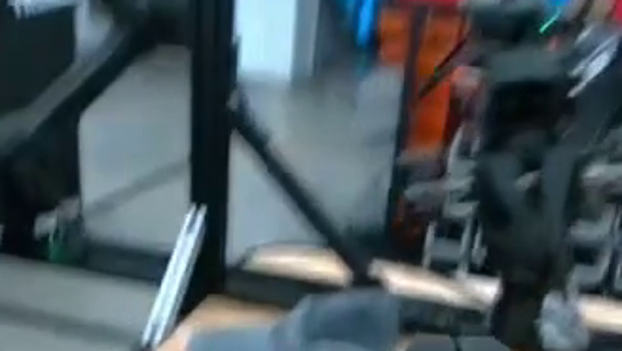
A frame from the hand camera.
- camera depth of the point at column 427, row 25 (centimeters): 252.5
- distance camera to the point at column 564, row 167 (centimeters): 38.5
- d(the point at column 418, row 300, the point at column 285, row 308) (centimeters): 16.6
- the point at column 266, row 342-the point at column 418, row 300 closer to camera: point at column 266, row 342
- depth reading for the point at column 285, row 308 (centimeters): 73.9
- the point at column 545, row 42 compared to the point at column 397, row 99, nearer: point at column 545, row 42
